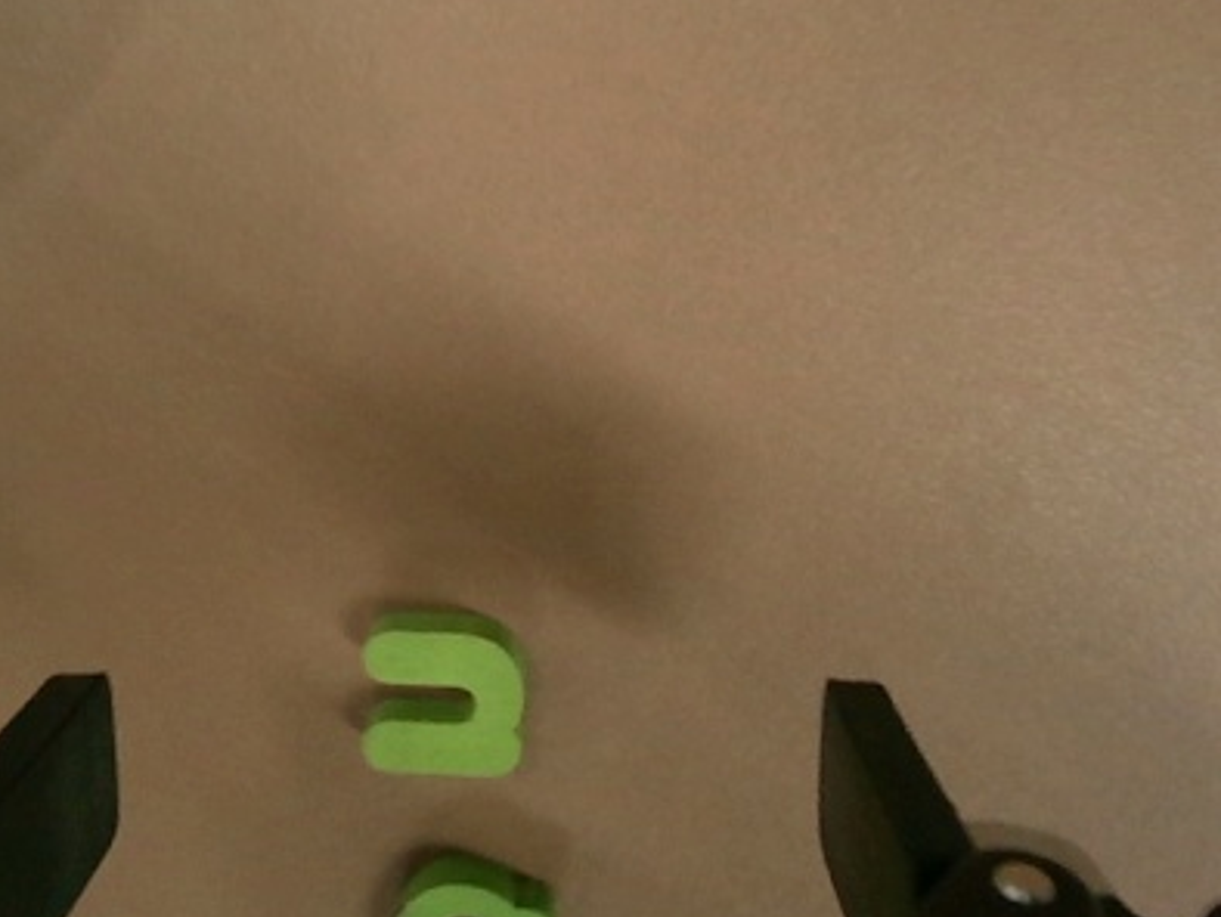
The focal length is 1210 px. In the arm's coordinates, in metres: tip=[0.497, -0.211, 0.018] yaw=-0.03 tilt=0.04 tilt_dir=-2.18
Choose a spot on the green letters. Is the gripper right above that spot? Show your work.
Green letters: at (444, 695)
Spot straight below the gripper: (477, 690)
Offset right in the picture ≈ -0.005 m
Offset up in the picture ≈ -0.004 m
Picture right, in the arm's axes = (cos(yaw), sin(yaw)) = (cos(-0.03), sin(-0.03)) = (1.000, -0.030)
Picture up, in the arm's axes = (-sin(yaw), cos(yaw)) = (0.030, 1.000)
Move = offset right · picture right + offset up · picture up = -0.005 · (1.000, -0.030) + (-0.004) · (0.030, 1.000) = (-0.005, -0.004) m
New position = tip + move = (0.497, -0.211) + (-0.005, -0.004) = (0.492, -0.215) m
Length of the move = √((-0.005)² + (-0.004)²) = 0.006 m
Lined up (within 0.02 m)? 0.006 < 0.02, so yes
